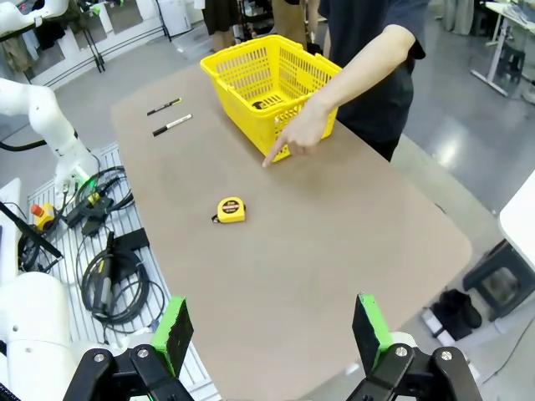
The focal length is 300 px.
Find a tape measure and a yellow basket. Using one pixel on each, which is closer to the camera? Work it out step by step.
Tape measure: at (231, 208), depth ~ 66.4 cm
Yellow basket: at (264, 78), depth ~ 88.7 cm
Depths: 66.4 < 88.7
Answer: tape measure
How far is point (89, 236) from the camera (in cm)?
86.9
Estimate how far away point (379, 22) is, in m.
0.639
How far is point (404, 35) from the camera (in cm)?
53.6
